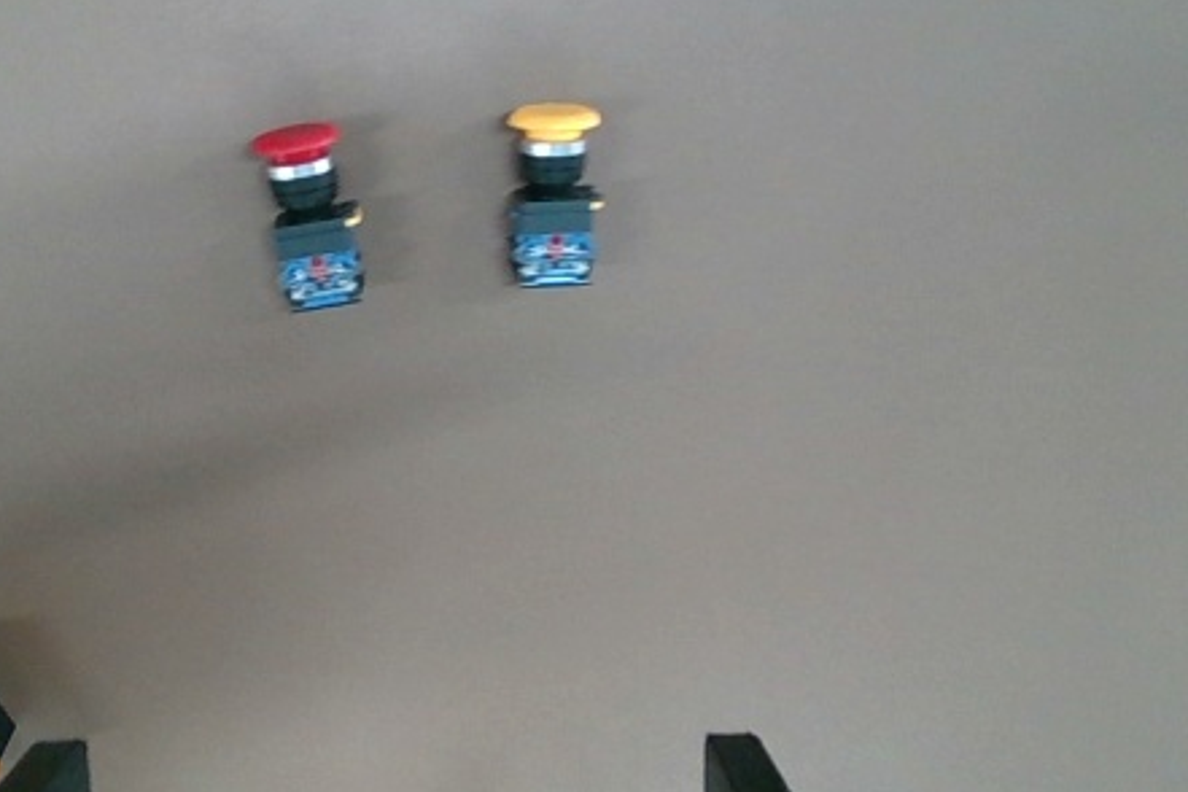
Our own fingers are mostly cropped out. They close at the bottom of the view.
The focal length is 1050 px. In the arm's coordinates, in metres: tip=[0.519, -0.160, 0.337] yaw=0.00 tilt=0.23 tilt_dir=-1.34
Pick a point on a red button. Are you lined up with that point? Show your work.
Red button: at (289, 144)
Spot straight below the gripper: (395, 258)
Offset right in the picture ≈ -0.043 m
Offset up in the picture ≈ 0.056 m
Picture right, in the arm's axes = (cos(yaw), sin(yaw)) = (cos(0.00), sin(0.00)) = (1.000, 0.000)
Picture up, in the arm's axes = (-sin(yaw), cos(yaw)) = (0.000, 1.000)
Move = offset right * picture right + offset up * picture up = -0.043 * (1.000, 0.000) + 0.056 * (0.000, 1.000) = (-0.043, 0.056) m
Target = tip + move = (0.519, -0.160) + (-0.043, 0.056) = (0.476, -0.104) m
Distance to move = sqrt((-0.043)^2 + 0.056^2) = 0.071 m
Lined up (within 0.02 m)? 0.071 >= 0.02, so no
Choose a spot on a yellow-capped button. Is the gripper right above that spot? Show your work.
Yellow-capped button: at (548, 122)
Spot straight below the gripper: (395, 258)
Offset right in the picture ≈ 0.067 m
Offset up in the picture ≈ 0.063 m
Picture right, in the arm's axes = (cos(yaw), sin(yaw)) = (cos(0.00), sin(0.00)) = (1.000, 0.000)
Picture up, in the arm's axes = (-sin(yaw), cos(yaw)) = (0.000, 1.000)
Move = offset right * picture right + offset up * picture up = 0.067 * (1.000, 0.000) + 0.063 * (0.000, 1.000) = (0.067, 0.063) m
Target = tip + move = (0.519, -0.160) + (0.067, 0.063) = (0.586, -0.097) m
Distance to move = sqrt(0.067^2 + 0.063^2) = 0.092 m
Lined up (within 0.02 m)? 0.092 >= 0.02, so no
